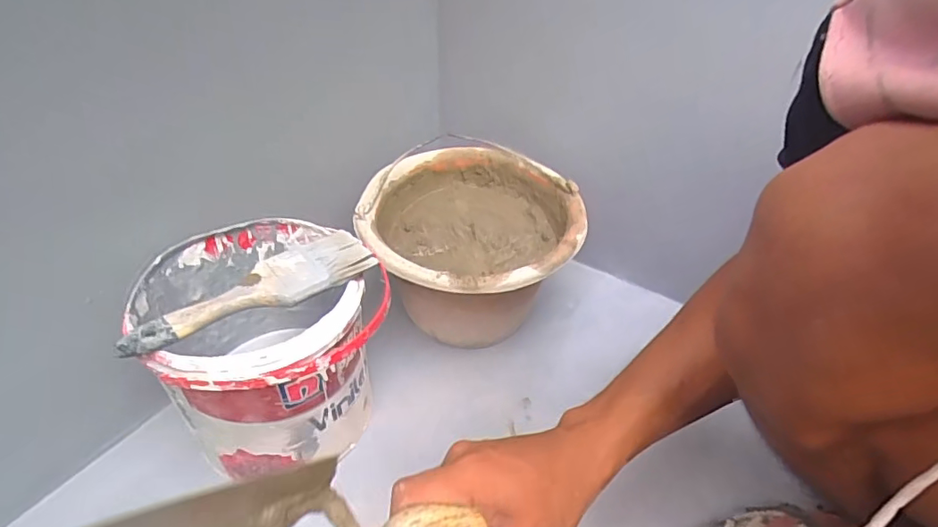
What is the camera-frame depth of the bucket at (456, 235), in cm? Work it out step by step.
Edge pixels: (353, 226), (588, 226)
Real span across the view ≈ 27.8 cm
Span in the image = 588 - 353 = 235 px
Focal length ≈ 530 px
Distance = focal length · real span / span in the image = 530 · 27.8 / 235 = 62.7 cm
